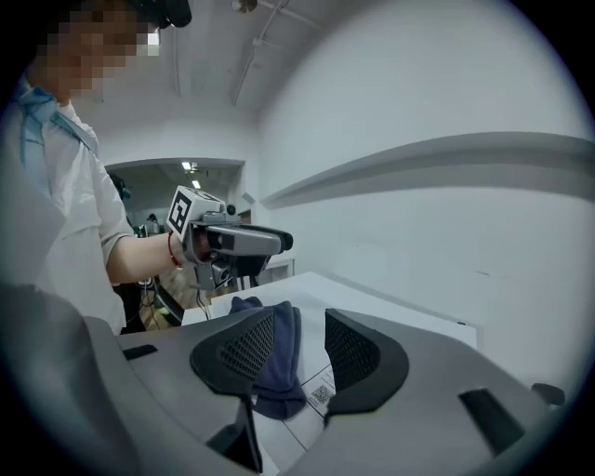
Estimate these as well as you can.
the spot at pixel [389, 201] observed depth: 25 inches
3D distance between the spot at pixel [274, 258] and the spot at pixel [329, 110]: 54 inches
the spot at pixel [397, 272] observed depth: 25 inches
